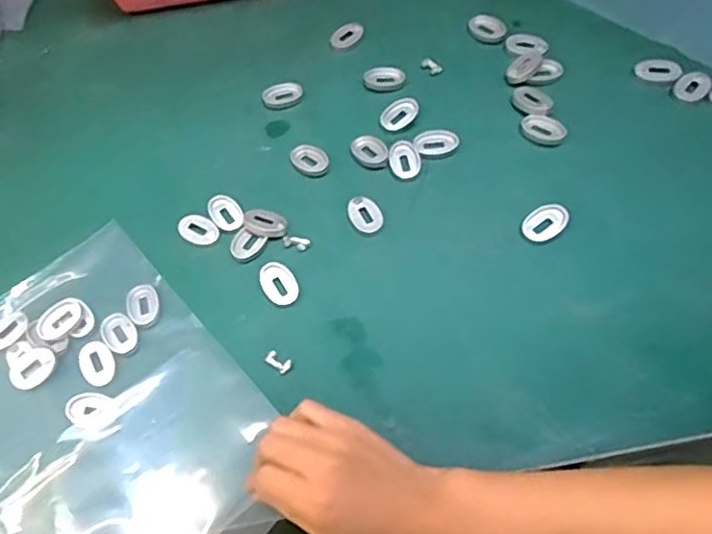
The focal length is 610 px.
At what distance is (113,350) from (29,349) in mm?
71

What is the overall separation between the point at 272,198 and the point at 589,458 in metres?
0.316

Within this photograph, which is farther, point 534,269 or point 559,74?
point 559,74

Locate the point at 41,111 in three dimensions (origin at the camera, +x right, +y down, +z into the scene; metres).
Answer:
(-0.333, -0.165, 0.613)

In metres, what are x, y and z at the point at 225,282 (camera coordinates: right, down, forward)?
(-0.109, 0.013, 0.492)

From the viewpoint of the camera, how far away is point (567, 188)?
1.762 ft

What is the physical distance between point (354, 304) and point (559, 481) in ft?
0.635

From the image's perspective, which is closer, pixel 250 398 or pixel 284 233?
pixel 250 398

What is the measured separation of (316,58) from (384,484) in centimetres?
45.0

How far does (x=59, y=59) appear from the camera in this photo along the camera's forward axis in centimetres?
64.5

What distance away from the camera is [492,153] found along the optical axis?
563 mm

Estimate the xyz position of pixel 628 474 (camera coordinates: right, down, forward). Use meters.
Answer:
(0.151, 0.118, 0.365)

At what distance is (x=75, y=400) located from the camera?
0.439m

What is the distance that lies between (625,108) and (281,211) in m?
0.322

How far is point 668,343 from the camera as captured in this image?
0.474 m

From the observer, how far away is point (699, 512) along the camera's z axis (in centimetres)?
34.3

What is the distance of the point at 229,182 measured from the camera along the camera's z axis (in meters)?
0.550

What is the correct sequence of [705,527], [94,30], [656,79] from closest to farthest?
[705,527]
[656,79]
[94,30]

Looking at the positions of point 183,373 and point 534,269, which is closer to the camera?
point 183,373

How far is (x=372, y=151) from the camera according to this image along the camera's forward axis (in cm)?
56.3

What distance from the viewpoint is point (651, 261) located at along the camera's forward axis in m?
0.507

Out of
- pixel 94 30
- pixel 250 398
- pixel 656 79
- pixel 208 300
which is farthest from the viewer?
pixel 94 30

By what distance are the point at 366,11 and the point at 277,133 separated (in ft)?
0.637
